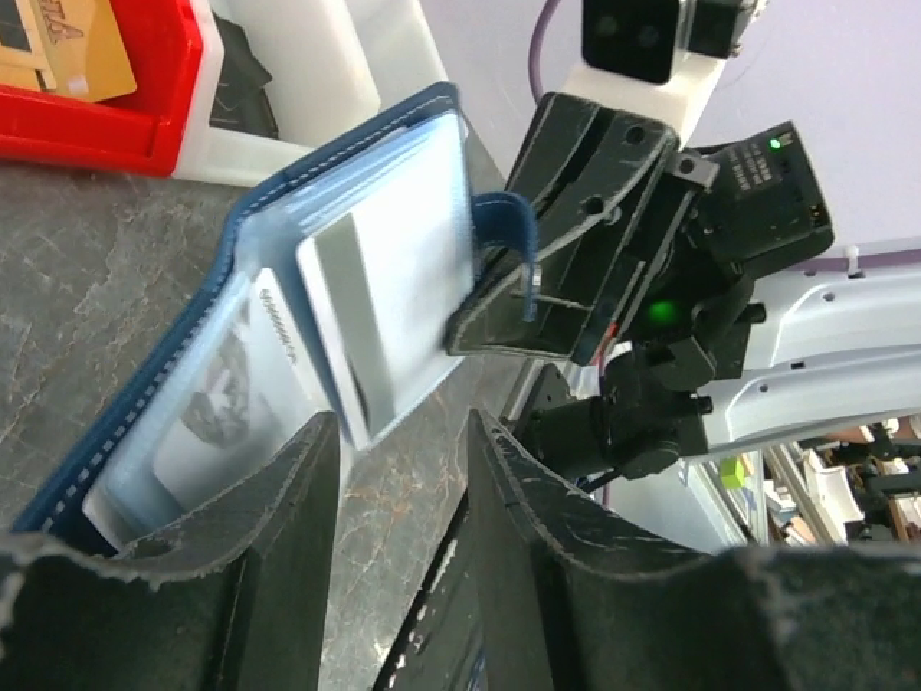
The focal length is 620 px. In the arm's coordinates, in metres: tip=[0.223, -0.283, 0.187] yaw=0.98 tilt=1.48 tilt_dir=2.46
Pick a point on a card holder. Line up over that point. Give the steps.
Card holder: at (500, 219)
Going straight down, the gripper lands at: (99, 556)
Gap right in the image ≈ 0.029 m
Gap up in the image ≈ 0.076 m
Image right, in the arm's axes = (cos(yaw), sin(yaw)) = (cos(0.98), sin(0.98)) = (0.557, 0.830)
Image up, in the arm's axes = (-sin(yaw), cos(yaw)) = (-0.830, 0.557)
Move = gap right * image right + gap up * image up = 0.029 * (0.557, 0.830) + 0.076 * (-0.830, 0.557) = (-0.047, 0.066) m
New position = tip + move = (0.223, -0.283) + (-0.047, 0.066) = (0.176, -0.217) m
Distance to move = sqrt((-0.047)^2 + 0.066^2) = 0.081 m
Lined up before moving (within 0.02 m)? 0.081 >= 0.02, so no
